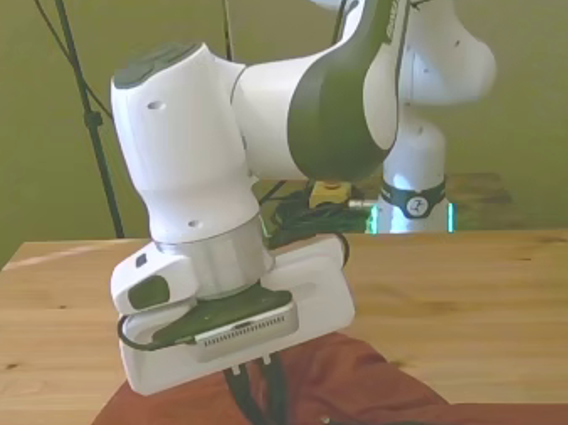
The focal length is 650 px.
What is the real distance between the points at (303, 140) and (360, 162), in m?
0.046
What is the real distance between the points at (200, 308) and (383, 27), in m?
0.265
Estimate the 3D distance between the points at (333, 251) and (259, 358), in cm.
11.3
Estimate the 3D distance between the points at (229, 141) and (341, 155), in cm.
8.2
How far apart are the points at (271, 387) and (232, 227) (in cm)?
16.2
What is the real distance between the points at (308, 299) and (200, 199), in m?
0.134
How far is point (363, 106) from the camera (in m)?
0.467
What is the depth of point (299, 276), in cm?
53.9
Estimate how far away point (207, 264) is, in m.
0.487
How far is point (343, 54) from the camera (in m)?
0.474
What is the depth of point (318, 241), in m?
0.548
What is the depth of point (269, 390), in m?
0.580
